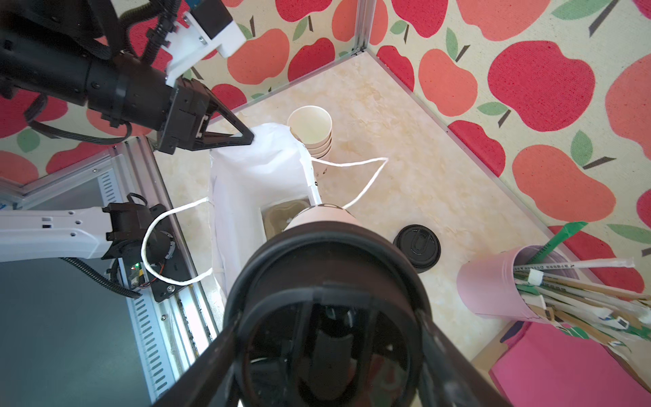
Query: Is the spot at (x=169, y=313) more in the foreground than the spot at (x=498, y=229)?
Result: Yes.
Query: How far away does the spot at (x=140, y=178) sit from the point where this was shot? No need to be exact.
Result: 23 inches.
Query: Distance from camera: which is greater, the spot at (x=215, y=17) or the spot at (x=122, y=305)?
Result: The spot at (x=122, y=305).
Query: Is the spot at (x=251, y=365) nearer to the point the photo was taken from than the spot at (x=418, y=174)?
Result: Yes.
